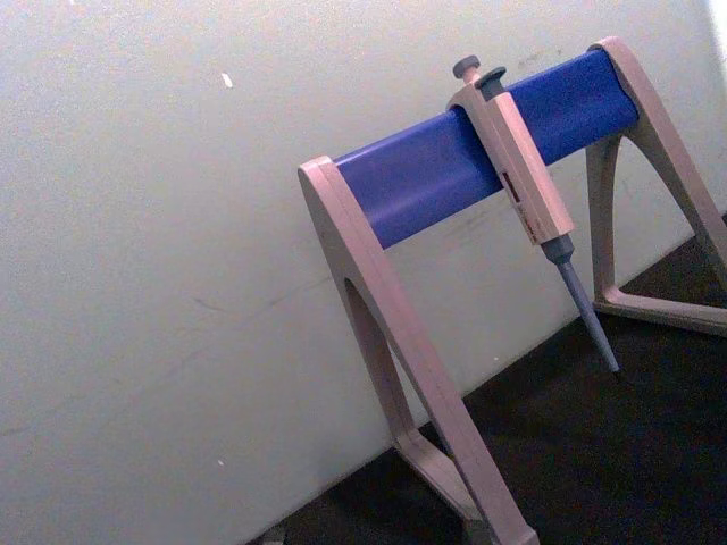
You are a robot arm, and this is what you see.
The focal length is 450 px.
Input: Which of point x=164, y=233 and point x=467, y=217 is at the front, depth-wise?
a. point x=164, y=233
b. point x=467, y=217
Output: a. point x=164, y=233
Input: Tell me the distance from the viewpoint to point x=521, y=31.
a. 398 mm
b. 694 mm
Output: a. 398 mm
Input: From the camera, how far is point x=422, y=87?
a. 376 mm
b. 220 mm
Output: a. 376 mm
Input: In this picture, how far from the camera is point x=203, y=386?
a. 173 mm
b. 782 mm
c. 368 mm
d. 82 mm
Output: c. 368 mm
